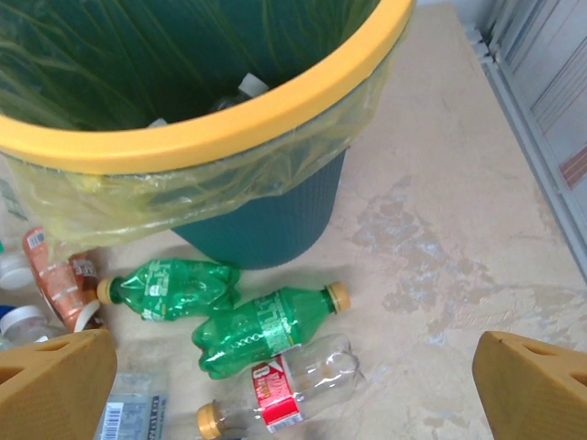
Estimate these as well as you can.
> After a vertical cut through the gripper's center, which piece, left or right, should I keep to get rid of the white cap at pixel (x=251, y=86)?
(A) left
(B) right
B
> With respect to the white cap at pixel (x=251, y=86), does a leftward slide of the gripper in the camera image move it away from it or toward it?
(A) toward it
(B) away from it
A
